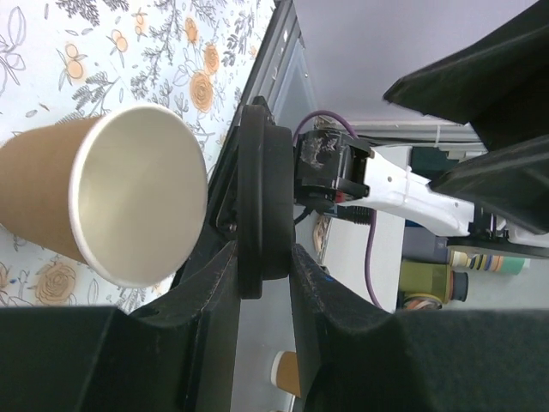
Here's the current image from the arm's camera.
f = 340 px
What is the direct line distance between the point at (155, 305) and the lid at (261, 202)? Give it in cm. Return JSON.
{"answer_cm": 5.5}
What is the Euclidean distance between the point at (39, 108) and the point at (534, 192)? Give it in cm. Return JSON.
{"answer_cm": 26.8}
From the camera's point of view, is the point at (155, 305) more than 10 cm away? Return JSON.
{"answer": false}
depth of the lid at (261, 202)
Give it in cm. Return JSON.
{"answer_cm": 12.1}
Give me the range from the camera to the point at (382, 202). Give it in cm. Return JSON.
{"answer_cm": 39.6}
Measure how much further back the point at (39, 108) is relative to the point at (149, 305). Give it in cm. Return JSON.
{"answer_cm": 11.9}
